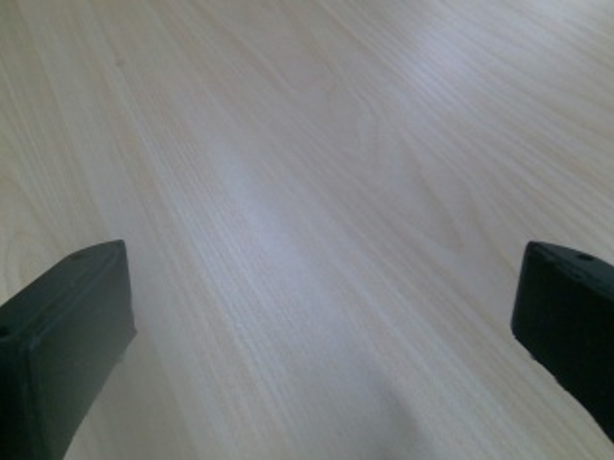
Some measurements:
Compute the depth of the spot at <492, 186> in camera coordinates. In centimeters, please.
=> 20.5 cm
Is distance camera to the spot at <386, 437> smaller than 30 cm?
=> Yes
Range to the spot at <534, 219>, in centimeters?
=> 19.5 cm
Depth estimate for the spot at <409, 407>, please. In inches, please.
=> 5.9 in
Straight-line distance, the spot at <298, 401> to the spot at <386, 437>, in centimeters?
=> 3.2 cm
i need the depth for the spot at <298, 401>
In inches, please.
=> 5.8 in
